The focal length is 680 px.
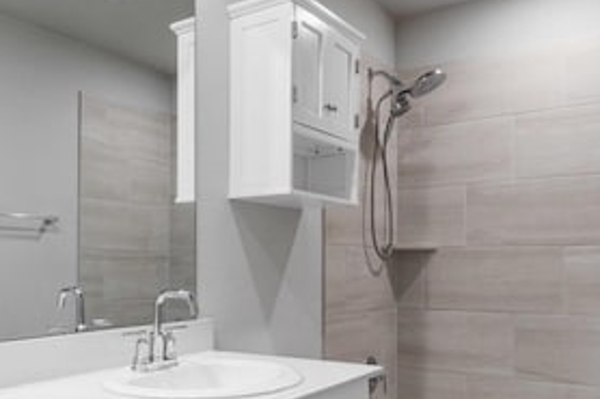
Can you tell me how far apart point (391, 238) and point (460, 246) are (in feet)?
1.02

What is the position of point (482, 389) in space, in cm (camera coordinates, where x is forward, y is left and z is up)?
(328, -81, -88)

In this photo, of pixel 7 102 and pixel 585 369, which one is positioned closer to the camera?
pixel 7 102

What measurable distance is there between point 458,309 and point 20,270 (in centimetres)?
236

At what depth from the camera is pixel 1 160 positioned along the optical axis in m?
1.44

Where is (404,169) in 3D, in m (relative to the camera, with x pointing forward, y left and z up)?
(3.54, -0.49, 0.14)

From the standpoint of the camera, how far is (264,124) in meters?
2.17

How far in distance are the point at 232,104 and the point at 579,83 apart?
1.70m

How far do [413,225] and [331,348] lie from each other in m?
0.93

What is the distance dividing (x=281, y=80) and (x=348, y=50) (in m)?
0.45

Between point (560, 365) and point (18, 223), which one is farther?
point (560, 365)

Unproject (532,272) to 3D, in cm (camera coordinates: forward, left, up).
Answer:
(322, -99, -33)

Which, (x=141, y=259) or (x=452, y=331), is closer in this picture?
(x=141, y=259)

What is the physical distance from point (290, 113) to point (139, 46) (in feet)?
1.66

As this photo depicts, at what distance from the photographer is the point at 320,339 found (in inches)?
107

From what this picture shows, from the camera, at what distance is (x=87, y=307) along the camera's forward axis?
164 centimetres

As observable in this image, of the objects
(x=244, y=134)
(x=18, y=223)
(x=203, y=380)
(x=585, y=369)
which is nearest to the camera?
(x=18, y=223)

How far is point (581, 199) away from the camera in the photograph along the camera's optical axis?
3.15 m

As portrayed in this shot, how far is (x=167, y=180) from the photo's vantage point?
196 centimetres

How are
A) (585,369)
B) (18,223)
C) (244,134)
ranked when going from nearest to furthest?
(18,223), (244,134), (585,369)

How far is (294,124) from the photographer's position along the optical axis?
85.1 inches

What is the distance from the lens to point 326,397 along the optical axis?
1577 mm

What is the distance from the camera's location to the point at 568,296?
315 centimetres
